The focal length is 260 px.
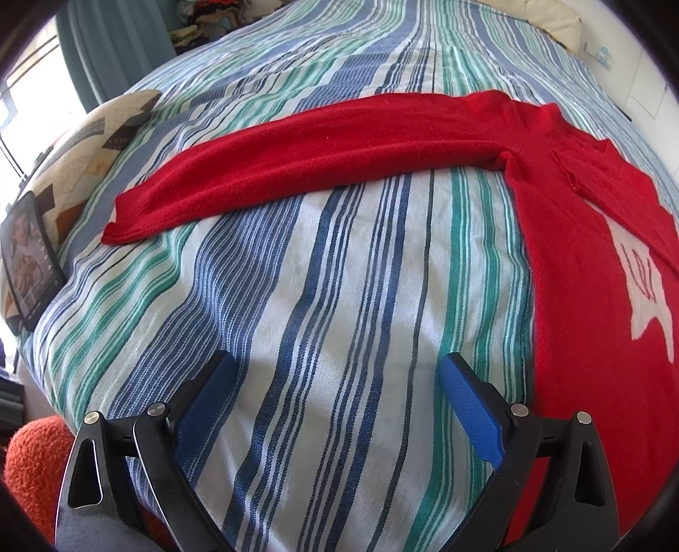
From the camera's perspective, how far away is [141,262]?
13.5cm

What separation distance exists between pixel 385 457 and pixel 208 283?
0.12 meters

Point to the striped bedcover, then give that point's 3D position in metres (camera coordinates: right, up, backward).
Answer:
(339,276), at (0.002, 0.002, -0.126)

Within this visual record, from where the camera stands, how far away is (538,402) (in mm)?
78

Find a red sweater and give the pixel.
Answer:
[593,262]

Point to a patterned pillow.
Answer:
(85, 145)

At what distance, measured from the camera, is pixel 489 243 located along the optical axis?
126mm

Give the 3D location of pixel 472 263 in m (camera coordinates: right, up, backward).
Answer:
(0.070, 0.008, -0.122)

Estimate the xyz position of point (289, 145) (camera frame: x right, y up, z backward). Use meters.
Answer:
(-0.033, 0.096, -0.168)

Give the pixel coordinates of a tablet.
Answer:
(30, 259)

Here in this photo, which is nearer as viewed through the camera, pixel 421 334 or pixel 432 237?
pixel 421 334

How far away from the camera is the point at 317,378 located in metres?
0.10

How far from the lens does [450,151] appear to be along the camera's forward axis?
14.9 cm

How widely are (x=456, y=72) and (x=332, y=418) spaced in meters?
0.44

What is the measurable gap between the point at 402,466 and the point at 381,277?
0.09m

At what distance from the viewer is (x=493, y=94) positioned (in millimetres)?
196

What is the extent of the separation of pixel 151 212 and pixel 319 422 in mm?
181

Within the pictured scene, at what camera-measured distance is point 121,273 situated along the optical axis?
129mm

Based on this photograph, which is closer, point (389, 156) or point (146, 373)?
point (146, 373)

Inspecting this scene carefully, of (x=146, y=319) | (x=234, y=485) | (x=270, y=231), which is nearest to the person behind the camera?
(x=234, y=485)

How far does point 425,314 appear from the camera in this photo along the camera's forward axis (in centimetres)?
11.4
